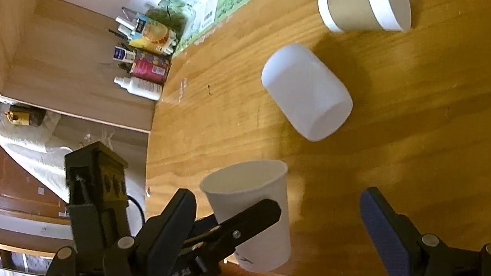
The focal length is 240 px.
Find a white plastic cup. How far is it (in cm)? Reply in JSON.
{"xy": [309, 93], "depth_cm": 21.8}
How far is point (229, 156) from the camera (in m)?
0.352
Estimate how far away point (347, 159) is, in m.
0.236
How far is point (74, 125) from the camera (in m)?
0.464
